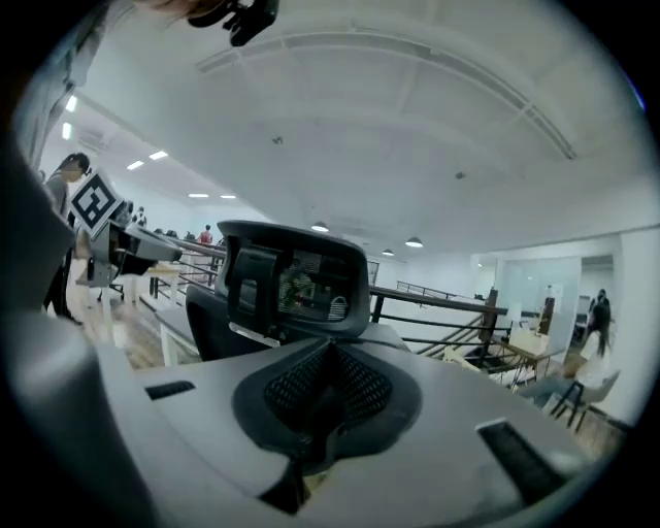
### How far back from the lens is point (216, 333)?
I'd say 28.9 cm.

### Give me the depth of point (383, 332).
It's roughly 89.3 cm from the lens.

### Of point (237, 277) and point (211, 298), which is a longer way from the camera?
The more distant is point (211, 298).

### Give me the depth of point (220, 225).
About 26.1 cm from the camera.

